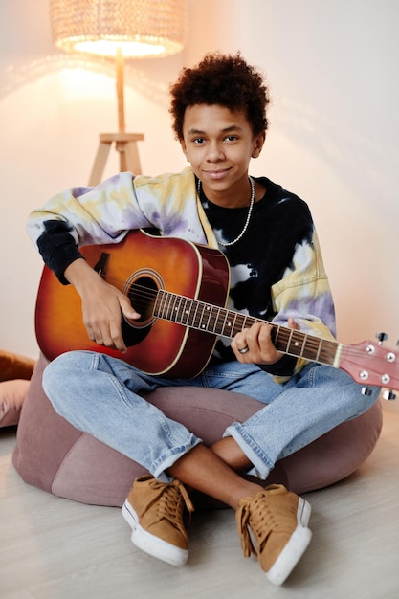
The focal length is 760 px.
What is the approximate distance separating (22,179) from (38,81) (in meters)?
0.36

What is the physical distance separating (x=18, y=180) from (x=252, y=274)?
53.7 inches

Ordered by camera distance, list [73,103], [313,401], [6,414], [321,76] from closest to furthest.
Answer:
[313,401] → [6,414] → [321,76] → [73,103]

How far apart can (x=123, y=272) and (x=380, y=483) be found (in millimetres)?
762

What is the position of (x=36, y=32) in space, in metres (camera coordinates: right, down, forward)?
(-0.58, -0.96, 2.72)

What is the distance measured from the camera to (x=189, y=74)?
66.9 inches

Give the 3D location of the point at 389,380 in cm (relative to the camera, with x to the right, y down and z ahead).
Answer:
(33, 14, 131)

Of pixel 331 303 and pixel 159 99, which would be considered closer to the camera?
pixel 331 303

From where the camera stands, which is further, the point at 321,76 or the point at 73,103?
the point at 73,103

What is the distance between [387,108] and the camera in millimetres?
2242

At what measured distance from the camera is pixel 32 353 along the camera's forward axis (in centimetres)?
291

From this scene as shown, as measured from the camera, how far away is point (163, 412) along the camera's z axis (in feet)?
5.27

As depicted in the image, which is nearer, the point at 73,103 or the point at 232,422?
the point at 232,422

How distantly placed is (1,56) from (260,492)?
193 cm

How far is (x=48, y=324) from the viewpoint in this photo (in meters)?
1.81

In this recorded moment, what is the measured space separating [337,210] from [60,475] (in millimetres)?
1269

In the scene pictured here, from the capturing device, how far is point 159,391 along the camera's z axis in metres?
1.67

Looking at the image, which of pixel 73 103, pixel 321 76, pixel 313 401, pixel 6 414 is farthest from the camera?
pixel 73 103

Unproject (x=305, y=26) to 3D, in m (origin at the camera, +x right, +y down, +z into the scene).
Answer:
(0.34, -0.88, 2.43)

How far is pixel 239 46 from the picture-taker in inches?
106

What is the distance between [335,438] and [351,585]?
1.50 feet

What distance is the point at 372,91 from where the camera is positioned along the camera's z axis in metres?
2.27

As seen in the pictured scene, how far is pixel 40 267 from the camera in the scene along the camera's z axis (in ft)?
9.45
